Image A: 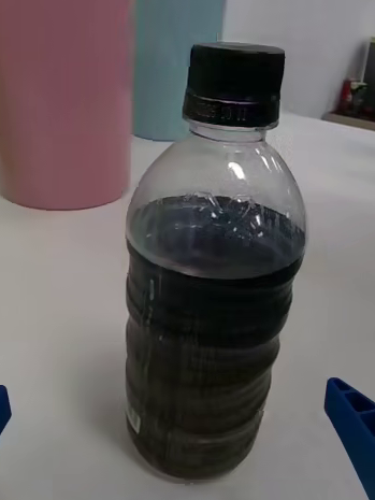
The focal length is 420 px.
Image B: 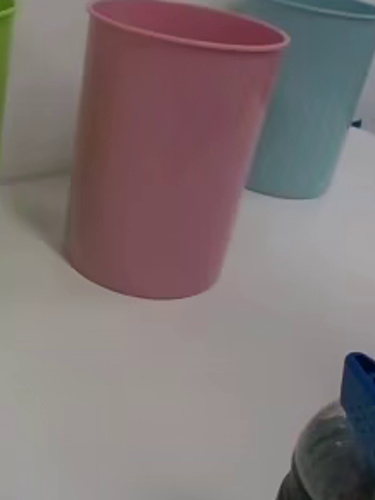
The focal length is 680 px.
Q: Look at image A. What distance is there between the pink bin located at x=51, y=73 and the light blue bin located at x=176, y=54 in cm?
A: 29.8
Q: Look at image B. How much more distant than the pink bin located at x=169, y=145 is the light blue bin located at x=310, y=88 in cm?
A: 24.3
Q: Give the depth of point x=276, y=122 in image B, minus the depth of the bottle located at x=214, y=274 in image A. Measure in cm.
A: 64.6
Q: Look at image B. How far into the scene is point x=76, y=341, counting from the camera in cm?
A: 52.0
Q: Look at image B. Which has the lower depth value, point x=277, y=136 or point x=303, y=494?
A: point x=303, y=494
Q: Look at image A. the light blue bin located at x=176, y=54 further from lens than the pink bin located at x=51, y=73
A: yes
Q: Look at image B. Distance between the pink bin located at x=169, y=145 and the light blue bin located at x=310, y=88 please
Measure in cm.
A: 30.3
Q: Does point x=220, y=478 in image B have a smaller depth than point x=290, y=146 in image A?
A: yes
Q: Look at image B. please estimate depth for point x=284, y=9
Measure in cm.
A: 73.2
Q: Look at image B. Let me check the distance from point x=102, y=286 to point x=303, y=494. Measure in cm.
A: 33.9
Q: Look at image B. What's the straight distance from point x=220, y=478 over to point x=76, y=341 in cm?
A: 15.3
